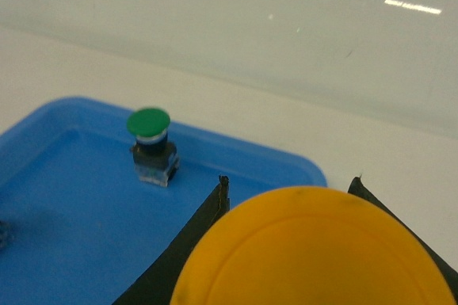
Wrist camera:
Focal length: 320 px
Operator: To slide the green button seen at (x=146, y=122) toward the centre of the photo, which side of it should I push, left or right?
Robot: Left
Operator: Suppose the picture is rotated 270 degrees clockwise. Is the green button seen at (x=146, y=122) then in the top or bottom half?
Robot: Bottom
